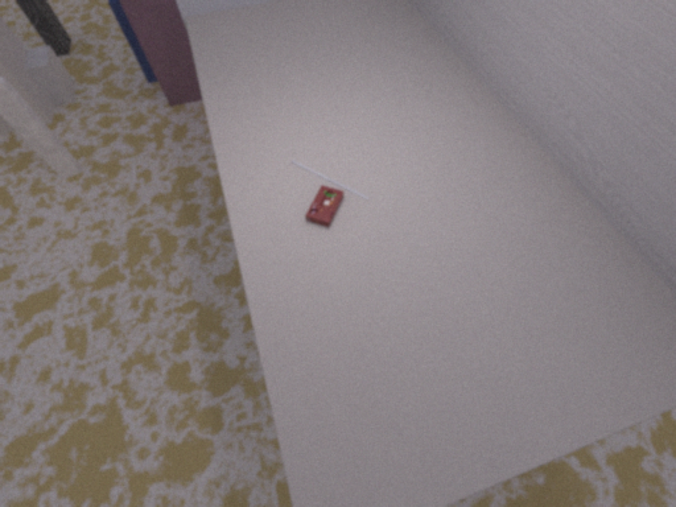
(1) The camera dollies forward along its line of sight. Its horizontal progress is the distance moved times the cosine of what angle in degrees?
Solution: 59
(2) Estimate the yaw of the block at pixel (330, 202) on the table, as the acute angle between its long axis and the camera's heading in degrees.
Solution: 23
